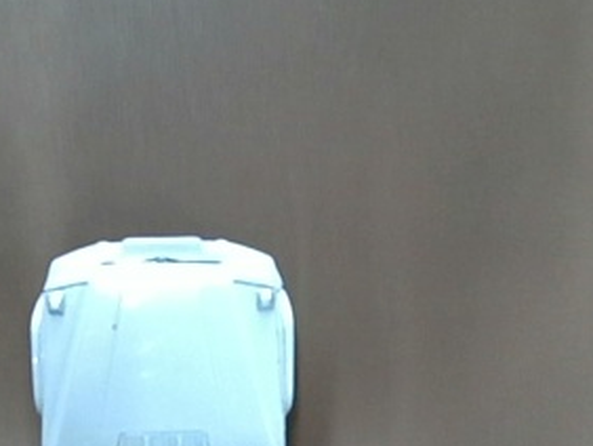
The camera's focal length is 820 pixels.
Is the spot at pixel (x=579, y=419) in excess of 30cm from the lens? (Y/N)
N.
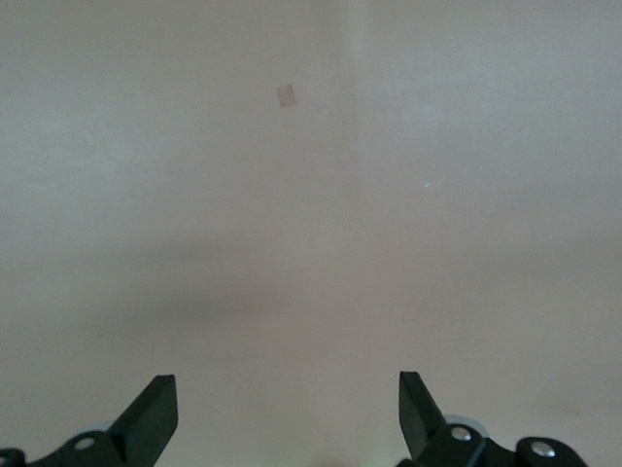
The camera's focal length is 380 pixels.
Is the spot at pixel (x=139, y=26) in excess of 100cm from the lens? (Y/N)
N.
